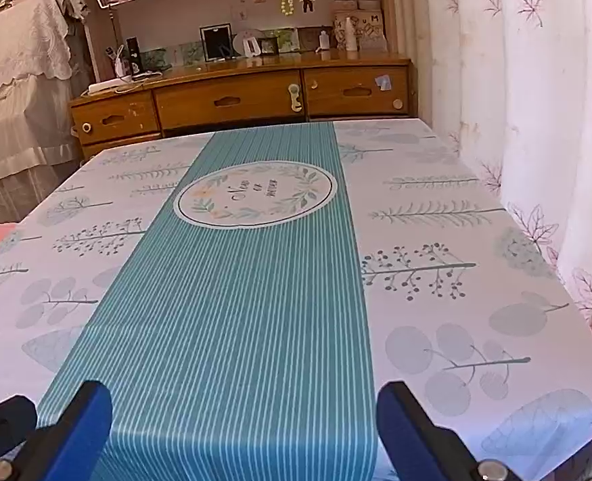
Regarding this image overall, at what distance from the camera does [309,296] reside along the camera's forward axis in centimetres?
32.6

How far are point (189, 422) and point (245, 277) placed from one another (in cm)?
15.2

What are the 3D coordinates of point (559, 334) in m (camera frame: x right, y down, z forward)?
(0.201, 0.065, 0.262)

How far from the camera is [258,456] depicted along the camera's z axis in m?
0.212

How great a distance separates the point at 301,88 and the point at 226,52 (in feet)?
1.832

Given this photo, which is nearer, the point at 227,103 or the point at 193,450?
the point at 193,450

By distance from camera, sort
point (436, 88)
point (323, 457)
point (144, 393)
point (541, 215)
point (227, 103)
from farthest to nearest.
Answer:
point (227, 103), point (436, 88), point (541, 215), point (144, 393), point (323, 457)

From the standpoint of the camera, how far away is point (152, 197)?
53.5 centimetres

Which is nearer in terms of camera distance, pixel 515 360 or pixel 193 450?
pixel 193 450

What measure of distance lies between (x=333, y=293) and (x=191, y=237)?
0.176 meters

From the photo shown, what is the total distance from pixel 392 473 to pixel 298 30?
1.703 metres

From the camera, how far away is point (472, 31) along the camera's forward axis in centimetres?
67.3

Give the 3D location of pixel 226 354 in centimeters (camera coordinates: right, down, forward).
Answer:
(-4.7, 7.9, 27.7)

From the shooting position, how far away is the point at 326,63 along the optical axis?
1.196 metres

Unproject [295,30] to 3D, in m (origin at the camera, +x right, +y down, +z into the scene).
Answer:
(0.019, -0.883, 1.581)

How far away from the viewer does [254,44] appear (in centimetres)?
155.4

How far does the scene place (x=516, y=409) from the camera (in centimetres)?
21.3

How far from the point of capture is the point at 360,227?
415mm

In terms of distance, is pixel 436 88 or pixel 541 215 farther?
pixel 436 88

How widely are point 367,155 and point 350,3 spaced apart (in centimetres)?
118.9

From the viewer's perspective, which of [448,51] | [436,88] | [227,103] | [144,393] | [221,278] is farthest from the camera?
[227,103]

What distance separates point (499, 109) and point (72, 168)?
56.65 inches

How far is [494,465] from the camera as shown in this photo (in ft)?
0.246
